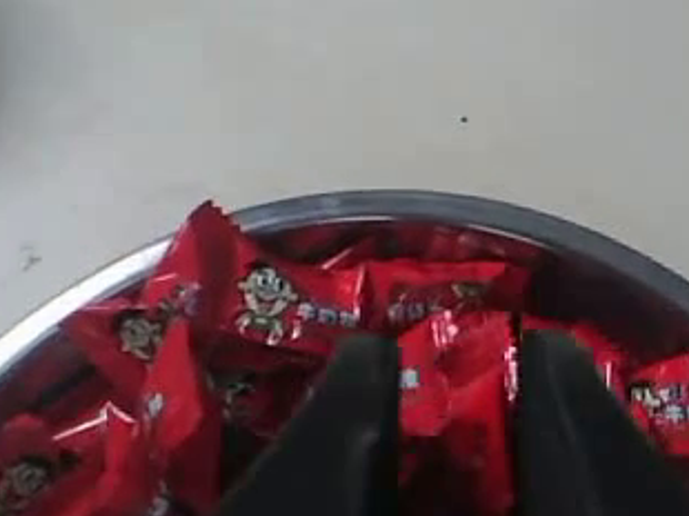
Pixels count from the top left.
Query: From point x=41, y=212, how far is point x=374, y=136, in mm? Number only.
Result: 93
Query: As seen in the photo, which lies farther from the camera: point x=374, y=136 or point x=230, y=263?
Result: point x=374, y=136
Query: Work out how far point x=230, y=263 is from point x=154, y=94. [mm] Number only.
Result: 99
